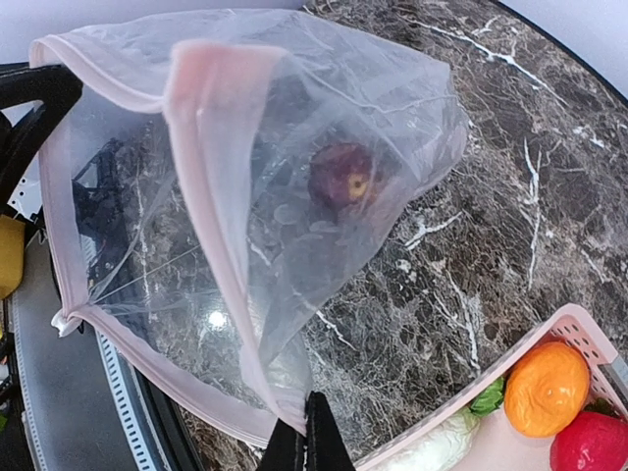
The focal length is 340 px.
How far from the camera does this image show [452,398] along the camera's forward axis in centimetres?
26.8

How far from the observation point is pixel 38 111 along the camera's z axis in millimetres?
96

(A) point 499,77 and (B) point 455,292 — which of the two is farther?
(A) point 499,77

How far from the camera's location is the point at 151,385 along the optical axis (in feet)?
1.312

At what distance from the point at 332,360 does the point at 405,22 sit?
0.484m

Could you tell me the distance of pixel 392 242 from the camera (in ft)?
1.129

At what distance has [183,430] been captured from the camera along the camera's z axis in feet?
1.194

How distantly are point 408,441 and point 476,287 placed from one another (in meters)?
0.163

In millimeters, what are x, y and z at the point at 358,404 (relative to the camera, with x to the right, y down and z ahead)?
(54, 169, 306)

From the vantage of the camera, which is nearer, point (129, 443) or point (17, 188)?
point (17, 188)

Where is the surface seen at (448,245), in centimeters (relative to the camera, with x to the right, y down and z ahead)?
(14.6, 1.0, 32.0)

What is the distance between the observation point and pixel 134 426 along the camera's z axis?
0.389 m

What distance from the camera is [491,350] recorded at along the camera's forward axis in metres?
0.275

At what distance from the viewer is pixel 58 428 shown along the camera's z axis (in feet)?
1.477

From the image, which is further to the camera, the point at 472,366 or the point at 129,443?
the point at 129,443

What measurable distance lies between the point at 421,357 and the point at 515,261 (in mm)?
134

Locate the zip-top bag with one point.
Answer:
[217, 319]

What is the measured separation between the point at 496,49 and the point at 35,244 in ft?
3.271
